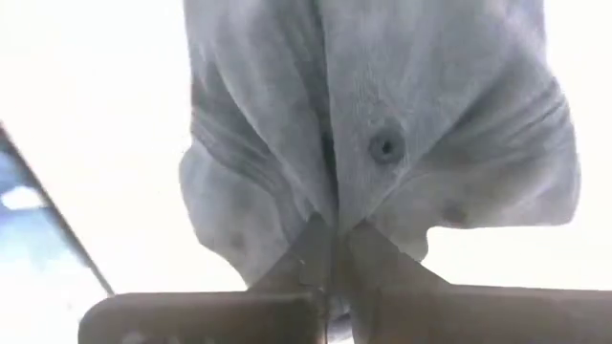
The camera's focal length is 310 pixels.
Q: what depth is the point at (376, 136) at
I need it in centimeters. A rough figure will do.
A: 10
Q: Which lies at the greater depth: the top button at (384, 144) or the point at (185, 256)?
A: point at (185, 256)
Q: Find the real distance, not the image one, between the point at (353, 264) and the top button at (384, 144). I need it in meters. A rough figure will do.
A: 0.04
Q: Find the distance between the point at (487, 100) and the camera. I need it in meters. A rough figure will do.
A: 0.10
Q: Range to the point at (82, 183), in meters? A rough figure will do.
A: 0.23
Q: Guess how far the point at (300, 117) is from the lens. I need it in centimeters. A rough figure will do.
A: 11
